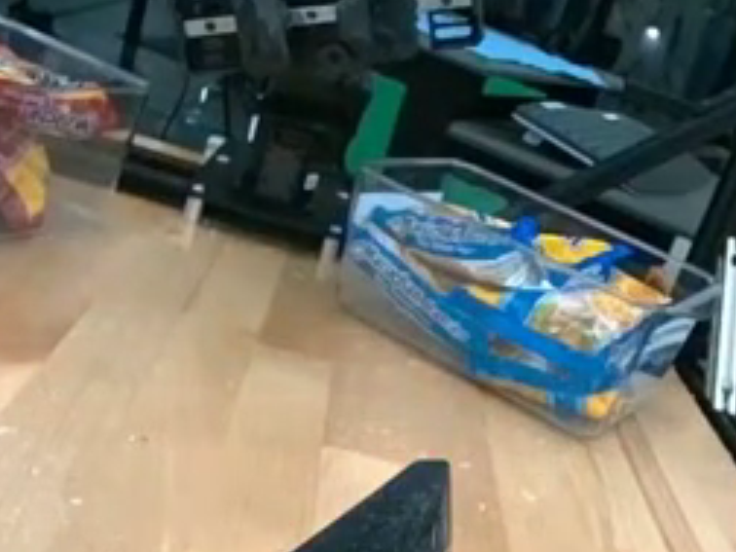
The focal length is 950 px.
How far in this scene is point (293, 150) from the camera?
2.526 ft

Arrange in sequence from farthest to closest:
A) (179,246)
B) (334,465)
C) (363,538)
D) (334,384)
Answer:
1. (179,246)
2. (334,384)
3. (334,465)
4. (363,538)

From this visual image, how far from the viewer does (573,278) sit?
0.62 metres

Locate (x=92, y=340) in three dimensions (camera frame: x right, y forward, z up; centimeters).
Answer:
(-14.8, 54.2, -3.6)

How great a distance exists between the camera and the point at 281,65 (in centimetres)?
57.3

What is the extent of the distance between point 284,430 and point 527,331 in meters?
0.18

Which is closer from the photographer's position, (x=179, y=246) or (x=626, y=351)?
(x=626, y=351)

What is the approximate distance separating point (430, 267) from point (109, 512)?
304mm

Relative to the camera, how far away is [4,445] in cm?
42.9

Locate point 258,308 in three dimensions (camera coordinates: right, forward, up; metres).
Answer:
(-0.070, 0.649, -0.022)

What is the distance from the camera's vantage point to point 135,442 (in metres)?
0.46

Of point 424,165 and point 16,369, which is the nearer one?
point 16,369

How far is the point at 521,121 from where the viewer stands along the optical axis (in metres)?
1.13

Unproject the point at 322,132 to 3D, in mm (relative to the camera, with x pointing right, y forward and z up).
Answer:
(-33, 772, 113)

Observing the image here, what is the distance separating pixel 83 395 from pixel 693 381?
1.627 feet

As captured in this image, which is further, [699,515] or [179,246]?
[179,246]

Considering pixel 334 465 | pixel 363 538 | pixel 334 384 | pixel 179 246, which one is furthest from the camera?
pixel 179 246

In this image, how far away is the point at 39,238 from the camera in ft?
2.14

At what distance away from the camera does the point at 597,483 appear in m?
0.56

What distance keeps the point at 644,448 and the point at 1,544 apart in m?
0.41

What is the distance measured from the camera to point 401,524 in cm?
8.6

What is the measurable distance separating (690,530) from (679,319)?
0.16m

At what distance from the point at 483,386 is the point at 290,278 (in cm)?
17.5
